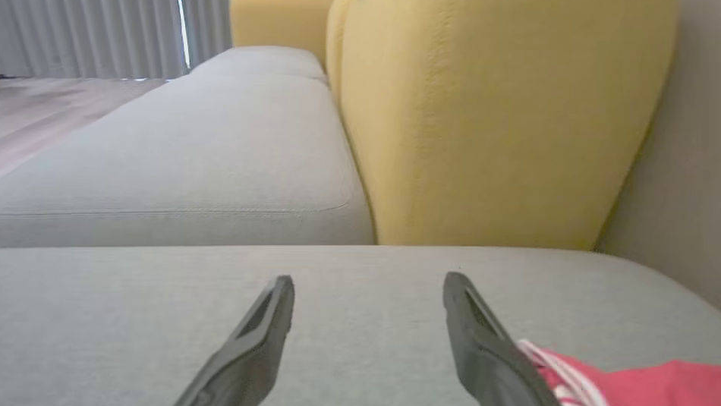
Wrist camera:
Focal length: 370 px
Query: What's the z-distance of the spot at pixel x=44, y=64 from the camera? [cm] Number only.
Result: 318.1
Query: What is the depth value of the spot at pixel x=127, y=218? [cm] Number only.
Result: 47.8
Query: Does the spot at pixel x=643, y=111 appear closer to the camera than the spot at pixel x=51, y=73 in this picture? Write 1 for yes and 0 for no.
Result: 1
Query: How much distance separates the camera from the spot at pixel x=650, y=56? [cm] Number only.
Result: 40.0
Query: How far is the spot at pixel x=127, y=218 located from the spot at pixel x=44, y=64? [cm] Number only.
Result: 373.5
